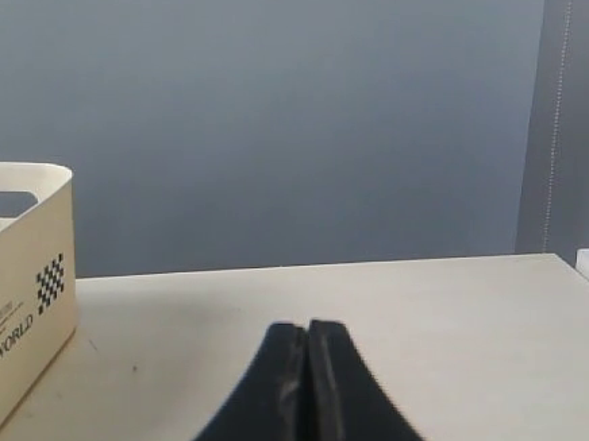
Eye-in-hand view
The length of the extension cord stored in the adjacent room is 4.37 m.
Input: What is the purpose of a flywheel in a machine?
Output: A flywheel stores rotational energy and helps to keep the speed of a machine steady.
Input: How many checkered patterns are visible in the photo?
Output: One
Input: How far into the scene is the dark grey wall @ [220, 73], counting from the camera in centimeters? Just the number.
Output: 95.4
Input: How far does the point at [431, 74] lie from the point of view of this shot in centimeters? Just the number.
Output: 98.6
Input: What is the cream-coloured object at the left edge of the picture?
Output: A box or bin
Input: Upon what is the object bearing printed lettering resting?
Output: A pale, flat tabletop
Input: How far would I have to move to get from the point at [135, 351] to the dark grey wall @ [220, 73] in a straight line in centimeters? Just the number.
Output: 50.0
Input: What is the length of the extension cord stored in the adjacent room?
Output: 4.37 m
